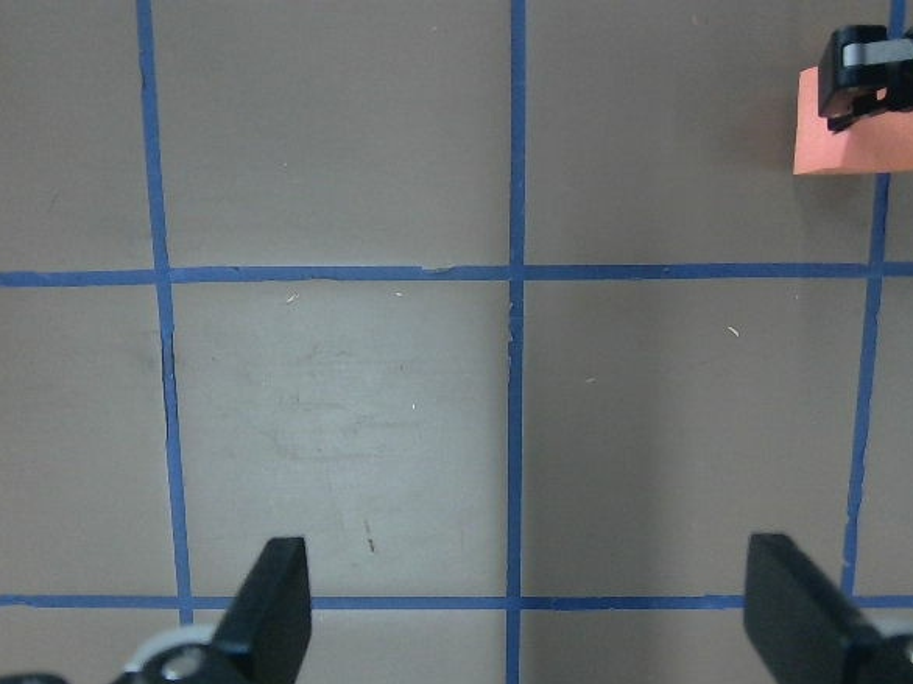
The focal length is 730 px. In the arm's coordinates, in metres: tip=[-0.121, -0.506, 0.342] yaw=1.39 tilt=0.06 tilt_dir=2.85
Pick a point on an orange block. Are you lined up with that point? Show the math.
Orange block: at (895, 141)
Spot straight below the gripper: (499, 357)
Gap right in the image: about 0.226 m
Gap up in the image: about 0.130 m
Image right, in the arm's axes = (cos(yaw), sin(yaw)) = (cos(1.39), sin(1.39)) = (0.180, 0.984)
Image up, in the arm's axes = (-sin(yaw), cos(yaw)) = (-0.984, 0.180)
Move = gap right * image right + gap up * image up = 0.226 * (0.180, 0.984) + 0.130 * (-0.984, 0.180) = (-0.087, 0.246) m
Goal = tip + move = (-0.121, -0.506) + (-0.087, 0.246) = (-0.208, -0.260) m
Length of the move = sqrt((-0.087)^2 + 0.246^2) = 0.261 m
Lined up (within 0.02 m)? 0.261 >= 0.02, so no
